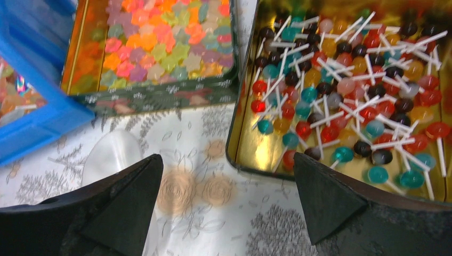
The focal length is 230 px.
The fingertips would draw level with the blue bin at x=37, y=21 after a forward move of 14.0 centimeters.
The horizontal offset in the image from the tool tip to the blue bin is 18.3 centimeters left.
